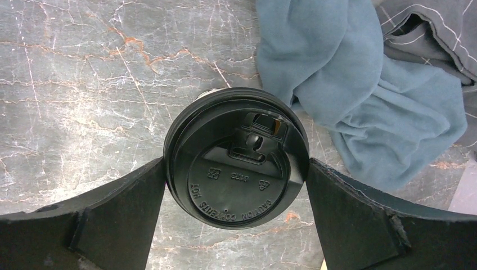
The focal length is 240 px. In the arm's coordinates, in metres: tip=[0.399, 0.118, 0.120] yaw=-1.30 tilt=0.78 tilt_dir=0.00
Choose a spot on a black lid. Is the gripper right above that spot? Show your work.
Black lid: pixel (237, 154)
Spot straight below the gripper: (234, 163)
Error right in the picture ≈ -0.002 m
Error up in the picture ≈ 0.009 m
Picture right, in the arm's axes = (cos(yaw), sin(yaw)) = (cos(-1.30), sin(-1.30)) = (0.267, -0.964)
Picture up, in the arm's axes = (-sin(yaw), cos(yaw)) = (0.964, 0.267)
Move = error right · picture right + error up · picture up = -0.002 · (0.267, -0.964) + 0.009 · (0.964, 0.267) = (0.008, 0.004) m
Goal = tip + move = (0.399, 0.118) + (0.008, 0.004) = (0.407, 0.122) m
Length of the move = √(0.008² + 0.004²) = 0.009 m
Lined up (within 0.02 m)? 0.009 < 0.02, so yes
